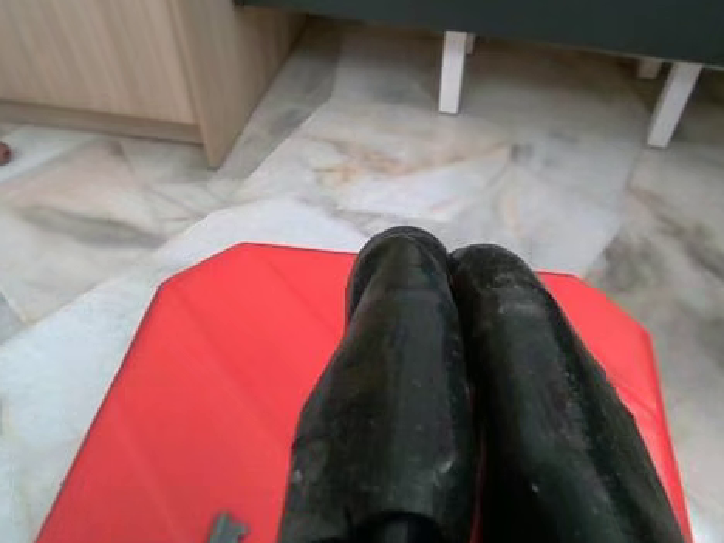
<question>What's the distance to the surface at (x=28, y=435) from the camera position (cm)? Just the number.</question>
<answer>74.9</answer>
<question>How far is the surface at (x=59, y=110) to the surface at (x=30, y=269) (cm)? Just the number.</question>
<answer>29.8</answer>
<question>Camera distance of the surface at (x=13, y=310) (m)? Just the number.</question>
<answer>0.864</answer>
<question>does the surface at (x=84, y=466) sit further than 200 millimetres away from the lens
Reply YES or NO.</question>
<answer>YES.</answer>
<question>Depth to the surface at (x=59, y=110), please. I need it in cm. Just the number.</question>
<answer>104.5</answer>
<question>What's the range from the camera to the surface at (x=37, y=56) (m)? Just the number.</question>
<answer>0.952</answer>
